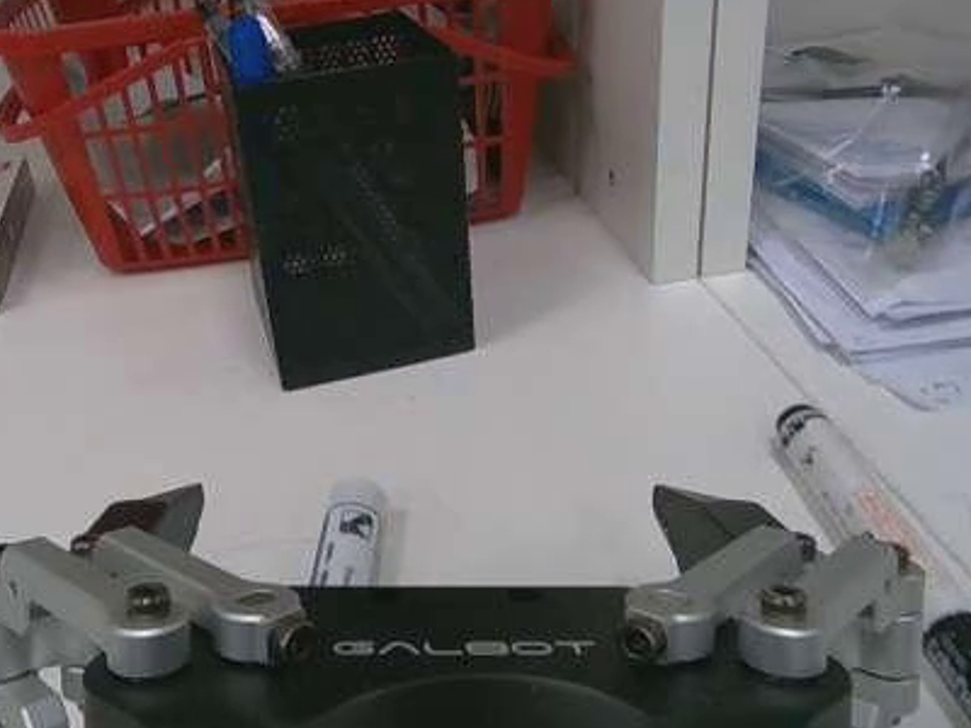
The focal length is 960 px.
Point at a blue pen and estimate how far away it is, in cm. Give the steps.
Location: (253, 52)
Edges: (242, 15), (255, 84)
Apparent span = √((255 − 242)² + (84 − 15)²) = 70 px
Real span ≈ 2.0 cm
Distance from the camera = focal length × real span / apparent span = 960 × 2.0 / 70 = 27.4 cm
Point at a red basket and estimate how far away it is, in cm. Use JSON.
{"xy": [168, 154], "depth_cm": 39.2}
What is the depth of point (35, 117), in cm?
37.5
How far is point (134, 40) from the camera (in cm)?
35.5
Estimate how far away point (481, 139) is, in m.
0.409
